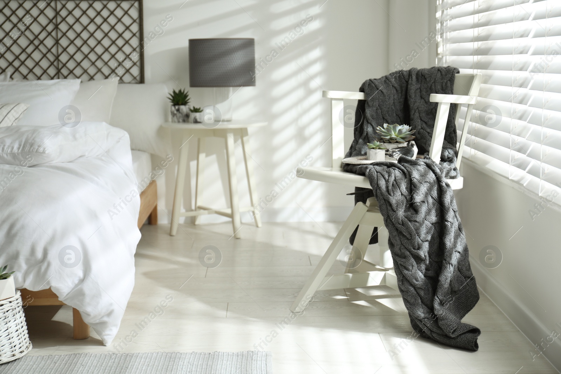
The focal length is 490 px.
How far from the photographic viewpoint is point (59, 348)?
5.34ft

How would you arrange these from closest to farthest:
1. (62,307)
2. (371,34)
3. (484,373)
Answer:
1. (484,373)
2. (62,307)
3. (371,34)

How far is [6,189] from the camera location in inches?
62.4

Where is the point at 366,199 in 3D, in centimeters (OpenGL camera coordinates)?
(36, -5, -207)

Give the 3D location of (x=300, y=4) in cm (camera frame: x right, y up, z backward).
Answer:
(13, 115, -311)

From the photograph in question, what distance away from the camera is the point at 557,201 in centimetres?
150

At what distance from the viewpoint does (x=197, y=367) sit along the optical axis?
1.51m

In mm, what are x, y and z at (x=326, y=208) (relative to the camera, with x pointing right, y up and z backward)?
(307, -144, -3303)

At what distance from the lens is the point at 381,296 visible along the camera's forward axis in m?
2.05

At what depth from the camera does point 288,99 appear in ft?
10.5

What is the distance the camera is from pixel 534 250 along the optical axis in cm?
166

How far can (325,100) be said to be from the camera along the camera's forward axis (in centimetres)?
321

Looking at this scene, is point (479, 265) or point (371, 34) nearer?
point (479, 265)

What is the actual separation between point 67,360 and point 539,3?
6.29 ft

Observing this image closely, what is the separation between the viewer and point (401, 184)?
1695mm

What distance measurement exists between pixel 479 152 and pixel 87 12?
2470 mm

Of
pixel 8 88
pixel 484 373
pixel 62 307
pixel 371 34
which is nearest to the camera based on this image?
pixel 484 373

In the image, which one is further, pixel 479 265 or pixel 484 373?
pixel 479 265

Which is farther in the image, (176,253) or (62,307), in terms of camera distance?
(176,253)

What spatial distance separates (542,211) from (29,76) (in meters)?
2.99

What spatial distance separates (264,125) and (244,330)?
154 cm

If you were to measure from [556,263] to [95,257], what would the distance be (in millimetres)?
1428

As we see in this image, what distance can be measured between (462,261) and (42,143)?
155 cm
